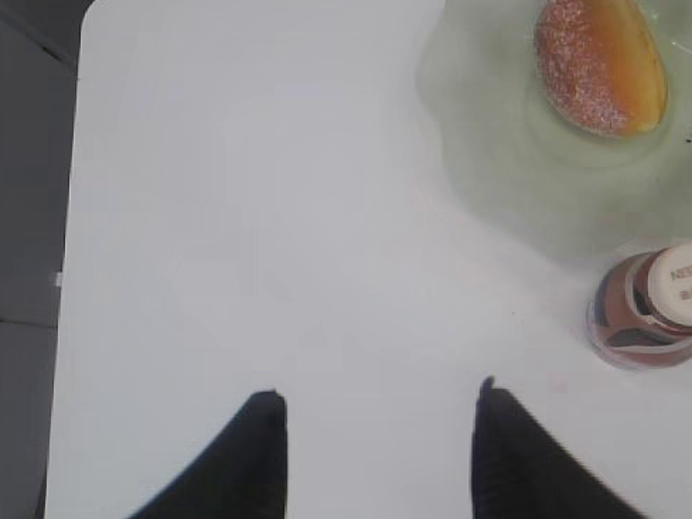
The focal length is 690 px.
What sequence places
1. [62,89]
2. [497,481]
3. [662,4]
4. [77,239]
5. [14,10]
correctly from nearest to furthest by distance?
[497,481] < [662,4] < [77,239] < [14,10] < [62,89]

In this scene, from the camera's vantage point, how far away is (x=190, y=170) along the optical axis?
20.18 inches

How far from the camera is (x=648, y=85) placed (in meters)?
0.389

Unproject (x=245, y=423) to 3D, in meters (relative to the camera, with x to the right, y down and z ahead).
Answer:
(-0.015, 0.025, 0.105)

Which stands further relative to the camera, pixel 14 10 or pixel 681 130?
pixel 14 10

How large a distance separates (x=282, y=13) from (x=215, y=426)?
0.300 metres

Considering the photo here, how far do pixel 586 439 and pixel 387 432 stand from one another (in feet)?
0.396

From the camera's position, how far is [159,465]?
18.78 inches

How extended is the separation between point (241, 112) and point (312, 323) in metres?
0.165

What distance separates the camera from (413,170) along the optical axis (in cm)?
47.0

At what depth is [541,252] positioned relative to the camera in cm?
43.9

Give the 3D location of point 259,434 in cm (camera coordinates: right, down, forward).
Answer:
(-1.2, 2.5, 10.0)

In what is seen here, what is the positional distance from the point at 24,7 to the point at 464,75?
876 mm

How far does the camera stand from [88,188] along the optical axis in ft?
1.743

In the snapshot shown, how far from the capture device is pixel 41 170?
1.142m

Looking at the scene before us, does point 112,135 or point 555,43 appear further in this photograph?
point 112,135

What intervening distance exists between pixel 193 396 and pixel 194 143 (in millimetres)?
183

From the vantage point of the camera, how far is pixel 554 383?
0.422 metres

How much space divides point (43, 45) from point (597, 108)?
96.7 centimetres

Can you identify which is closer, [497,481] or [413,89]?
[497,481]

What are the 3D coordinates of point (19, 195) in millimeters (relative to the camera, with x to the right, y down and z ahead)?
(-506, -99, 1102)

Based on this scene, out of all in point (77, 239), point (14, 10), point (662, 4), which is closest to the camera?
point (662, 4)

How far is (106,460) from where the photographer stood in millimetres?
488
